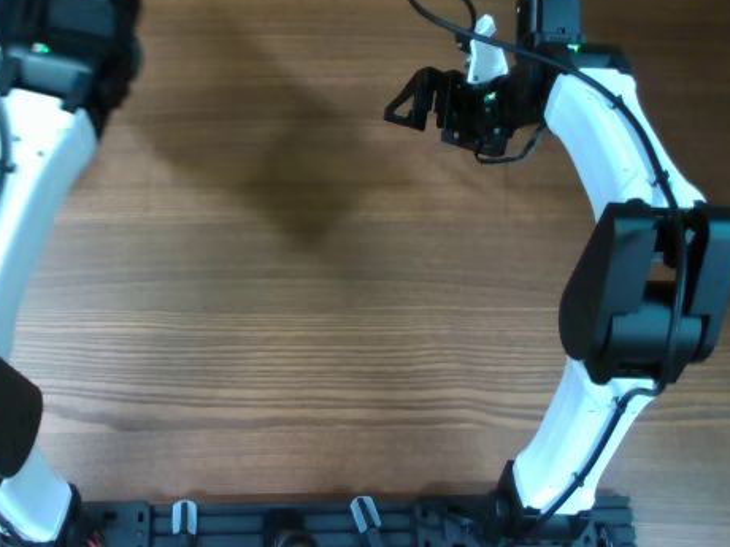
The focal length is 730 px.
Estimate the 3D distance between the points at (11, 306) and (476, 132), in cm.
56.1
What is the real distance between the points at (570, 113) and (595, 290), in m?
0.183
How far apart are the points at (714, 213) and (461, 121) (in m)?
0.339
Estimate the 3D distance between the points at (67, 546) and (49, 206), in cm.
38.4
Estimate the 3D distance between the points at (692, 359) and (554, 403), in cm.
13.1
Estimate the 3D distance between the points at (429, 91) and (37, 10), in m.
0.420
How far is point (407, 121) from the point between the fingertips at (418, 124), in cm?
8.7
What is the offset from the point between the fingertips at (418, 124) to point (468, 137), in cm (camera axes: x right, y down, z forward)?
4.1, 2.9, -7.5
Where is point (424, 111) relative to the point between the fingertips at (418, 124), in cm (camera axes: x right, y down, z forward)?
-1.4, 0.3, -9.3
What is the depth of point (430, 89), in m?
0.804
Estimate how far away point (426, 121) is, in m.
0.808
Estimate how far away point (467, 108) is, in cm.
79.7
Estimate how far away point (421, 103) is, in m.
0.796
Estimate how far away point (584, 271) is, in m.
0.534
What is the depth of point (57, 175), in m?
0.482
